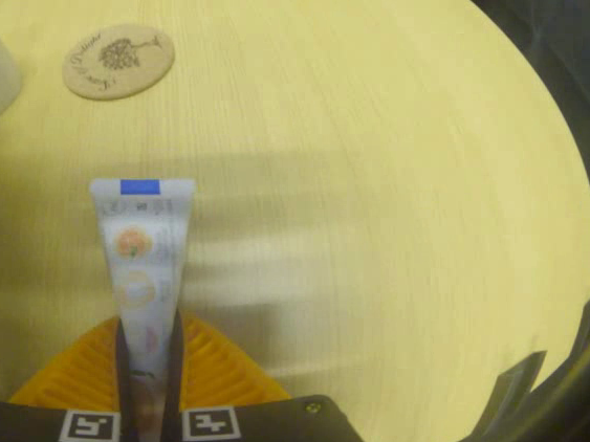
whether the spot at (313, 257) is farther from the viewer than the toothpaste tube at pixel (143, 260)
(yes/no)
yes

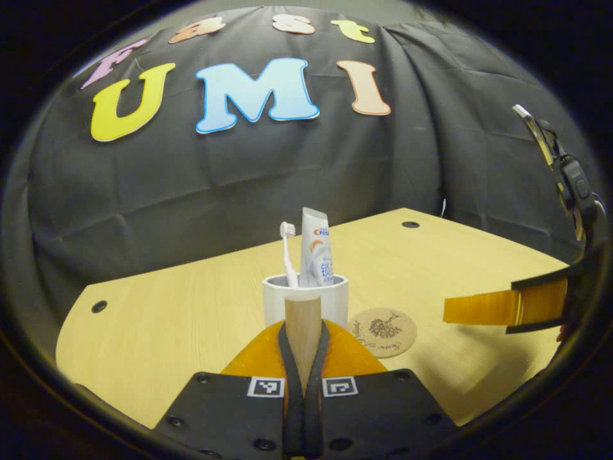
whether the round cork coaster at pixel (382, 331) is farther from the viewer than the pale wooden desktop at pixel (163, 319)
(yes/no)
no

